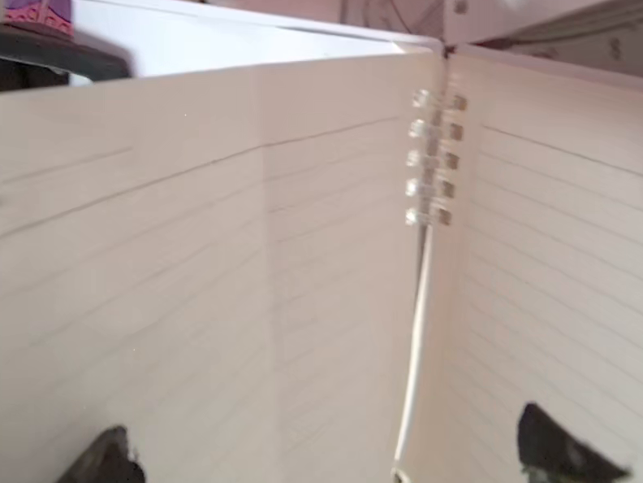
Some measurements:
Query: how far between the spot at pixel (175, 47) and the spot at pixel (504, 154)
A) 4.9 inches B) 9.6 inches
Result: A
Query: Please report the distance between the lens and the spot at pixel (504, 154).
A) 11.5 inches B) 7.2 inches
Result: B
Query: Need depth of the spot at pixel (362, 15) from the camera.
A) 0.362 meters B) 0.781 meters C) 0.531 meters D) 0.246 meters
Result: D
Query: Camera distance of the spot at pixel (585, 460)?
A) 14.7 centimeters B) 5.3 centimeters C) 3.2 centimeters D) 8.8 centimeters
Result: D
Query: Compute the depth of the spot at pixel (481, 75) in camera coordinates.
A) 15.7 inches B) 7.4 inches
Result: B
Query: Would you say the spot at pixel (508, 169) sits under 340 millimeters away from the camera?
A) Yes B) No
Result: A
